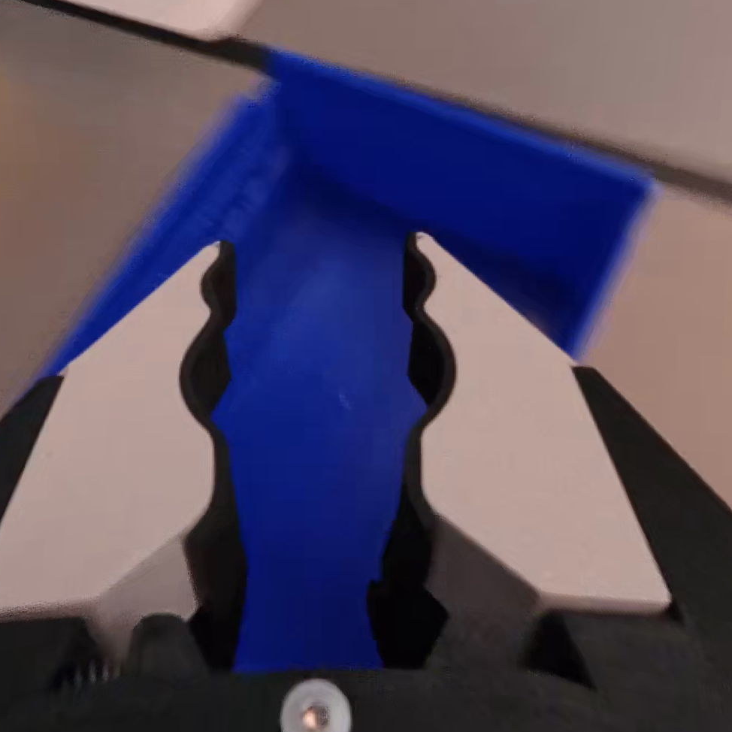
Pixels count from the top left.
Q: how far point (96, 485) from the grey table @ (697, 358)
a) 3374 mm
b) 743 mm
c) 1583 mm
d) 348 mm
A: d
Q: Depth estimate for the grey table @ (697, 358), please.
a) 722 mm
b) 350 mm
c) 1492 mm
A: b
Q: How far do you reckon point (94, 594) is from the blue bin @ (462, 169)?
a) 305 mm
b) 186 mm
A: a
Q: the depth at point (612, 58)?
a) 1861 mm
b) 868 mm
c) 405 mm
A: c
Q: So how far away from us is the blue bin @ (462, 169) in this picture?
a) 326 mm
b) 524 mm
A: a
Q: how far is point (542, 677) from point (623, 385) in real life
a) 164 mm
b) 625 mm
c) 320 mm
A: c
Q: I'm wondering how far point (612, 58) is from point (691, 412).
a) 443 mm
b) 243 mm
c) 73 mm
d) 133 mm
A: b
